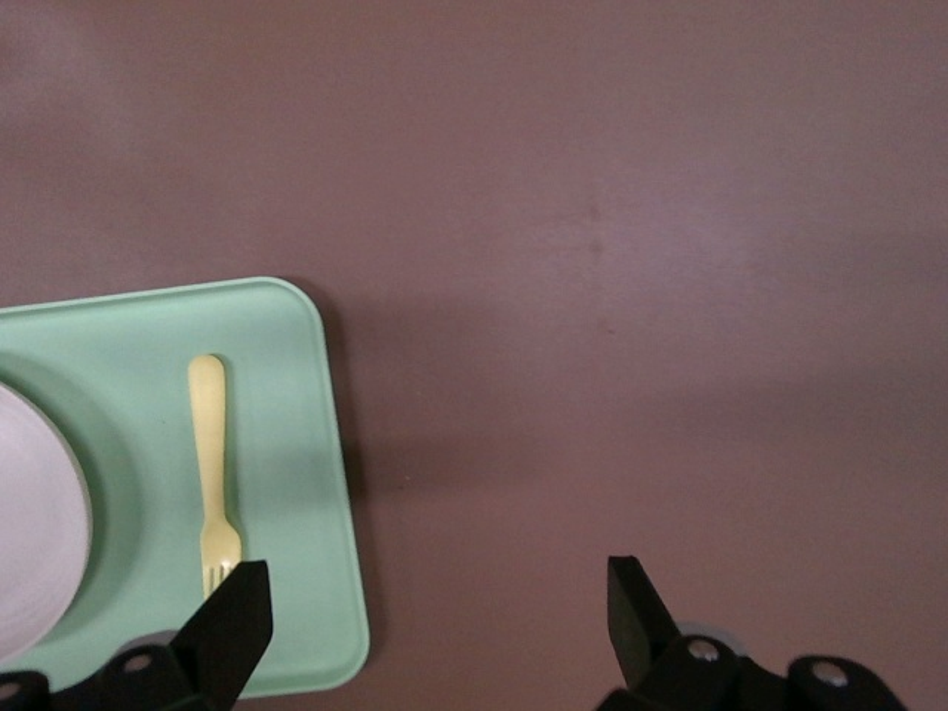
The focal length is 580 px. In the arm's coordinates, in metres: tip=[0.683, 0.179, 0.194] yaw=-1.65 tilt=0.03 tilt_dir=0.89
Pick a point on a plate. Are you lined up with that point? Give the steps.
Plate: pixel (30, 519)
Where the gripper would land: (464, 422)
Error right in the picture ≈ -0.277 m
Error up in the picture ≈ -0.057 m
Picture right, in the arm's axes = (cos(yaw), sin(yaw)) = (cos(-1.65), sin(-1.65)) = (-0.079, -0.997)
Picture up, in the arm's axes = (-sin(yaw), cos(yaw)) = (0.997, -0.079)
Move = error right * picture right + error up * picture up = -0.277 * (-0.079, -0.997) + (-0.057) * (0.997, -0.079) = (-0.035, 0.281) m
New position = tip + move = (0.683, 0.179) + (-0.035, 0.281) = (0.648, 0.460) m
Distance to move = sqrt((-0.035)^2 + 0.281^2) = 0.283 m
Lined up (within 0.02 m)? 0.283 >= 0.02, so no
